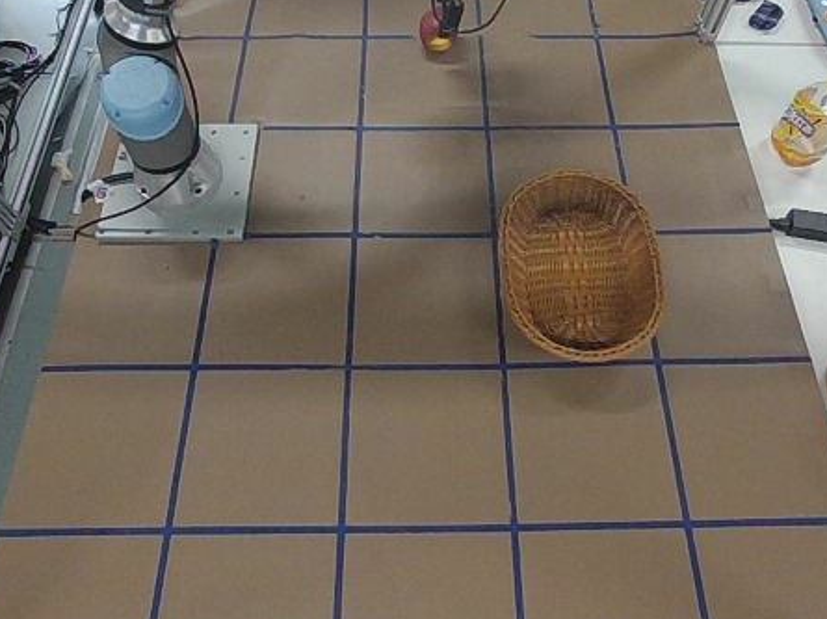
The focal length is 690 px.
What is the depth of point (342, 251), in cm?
116.1
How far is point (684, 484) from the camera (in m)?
0.971
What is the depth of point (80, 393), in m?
1.039
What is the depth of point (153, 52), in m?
1.072
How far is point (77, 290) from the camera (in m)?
1.128
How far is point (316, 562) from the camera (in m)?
0.924
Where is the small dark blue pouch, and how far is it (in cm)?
(766, 17), 152.0 cm
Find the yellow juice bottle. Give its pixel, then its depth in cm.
(814, 118), 125.7 cm
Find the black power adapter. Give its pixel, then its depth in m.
(814, 225), 1.252 m
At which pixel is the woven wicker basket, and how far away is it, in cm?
(582, 266), 112.7 cm
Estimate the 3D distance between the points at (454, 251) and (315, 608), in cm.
57.6
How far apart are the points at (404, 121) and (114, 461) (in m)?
0.761
